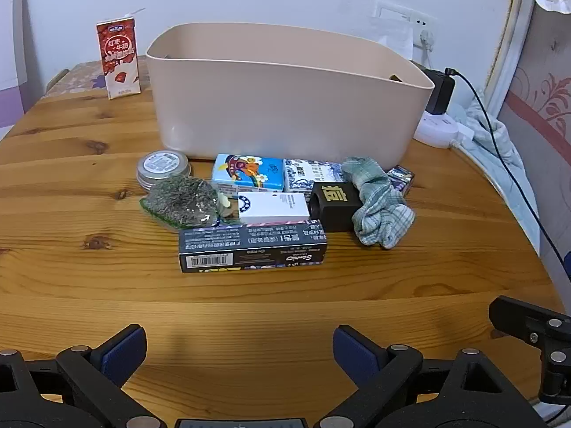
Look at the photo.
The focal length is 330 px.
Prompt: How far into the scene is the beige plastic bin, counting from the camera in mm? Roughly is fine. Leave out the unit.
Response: 256

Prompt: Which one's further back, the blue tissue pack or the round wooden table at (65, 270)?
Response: blue tissue pack

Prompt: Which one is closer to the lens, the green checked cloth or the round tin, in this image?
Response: green checked cloth

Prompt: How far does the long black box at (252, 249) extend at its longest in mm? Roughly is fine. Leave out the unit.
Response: 108

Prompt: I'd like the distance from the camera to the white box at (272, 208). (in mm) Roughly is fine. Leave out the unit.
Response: 271

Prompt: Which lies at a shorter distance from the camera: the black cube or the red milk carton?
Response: black cube

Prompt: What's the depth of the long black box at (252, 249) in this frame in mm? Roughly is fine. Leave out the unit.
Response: 233

